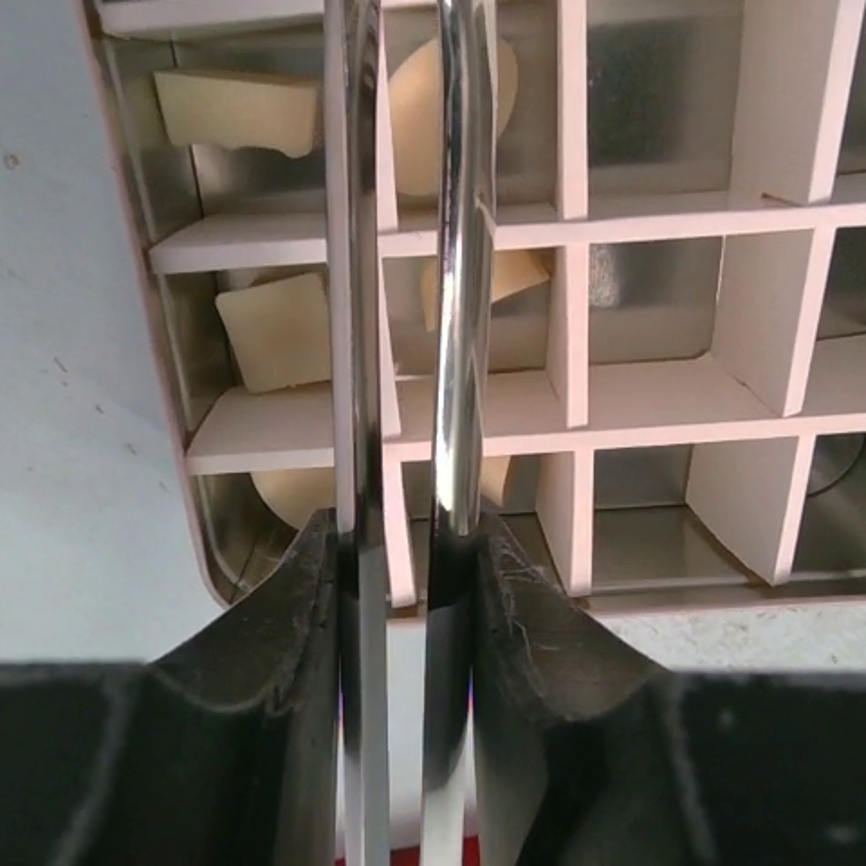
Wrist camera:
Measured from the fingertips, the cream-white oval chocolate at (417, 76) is four inches away.
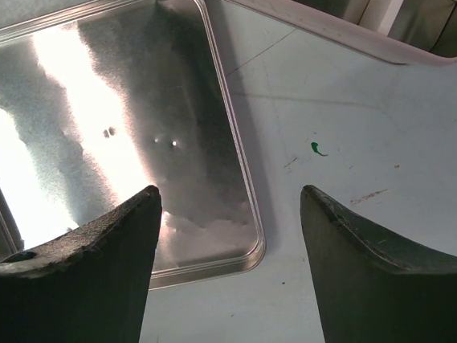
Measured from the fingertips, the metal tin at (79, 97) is five inches away.
